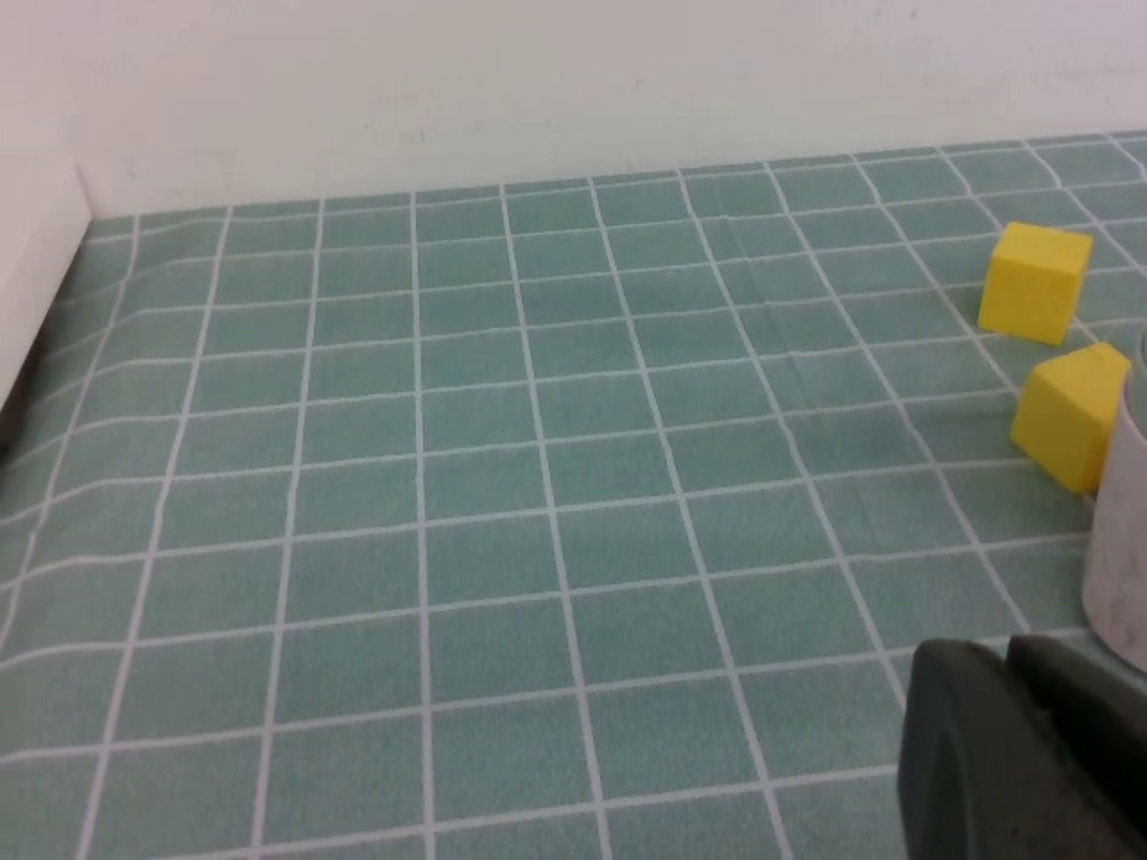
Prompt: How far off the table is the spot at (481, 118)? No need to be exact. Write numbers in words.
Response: Four centimetres

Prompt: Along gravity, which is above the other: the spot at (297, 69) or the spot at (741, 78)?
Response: The spot at (297, 69)

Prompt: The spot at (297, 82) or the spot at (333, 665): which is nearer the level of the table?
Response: The spot at (333, 665)

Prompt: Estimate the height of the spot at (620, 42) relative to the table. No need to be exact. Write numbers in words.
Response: Eight centimetres

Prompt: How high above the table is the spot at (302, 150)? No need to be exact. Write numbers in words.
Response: Three centimetres

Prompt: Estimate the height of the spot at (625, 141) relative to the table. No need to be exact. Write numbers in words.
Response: Two centimetres

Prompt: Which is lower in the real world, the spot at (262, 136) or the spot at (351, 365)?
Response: The spot at (351, 365)

